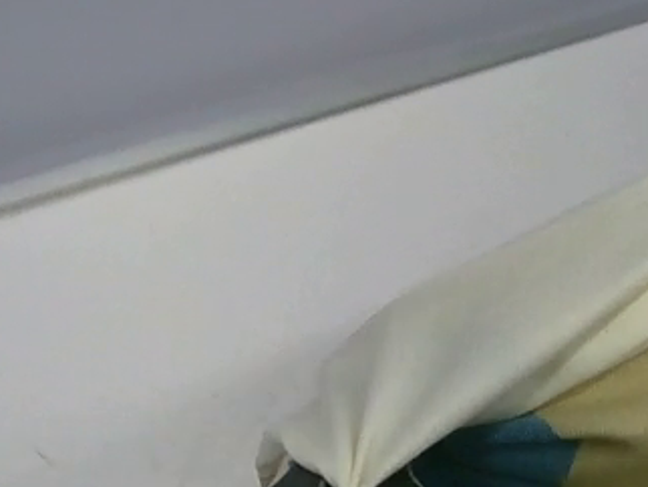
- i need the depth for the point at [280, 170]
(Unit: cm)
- 62.9 cm
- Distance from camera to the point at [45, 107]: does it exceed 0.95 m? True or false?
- False
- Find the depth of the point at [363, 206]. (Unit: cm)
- 61.1 cm
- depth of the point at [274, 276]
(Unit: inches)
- 22.5 in
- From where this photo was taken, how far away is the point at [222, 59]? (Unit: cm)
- 61.0 cm
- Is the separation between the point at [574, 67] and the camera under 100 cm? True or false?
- True
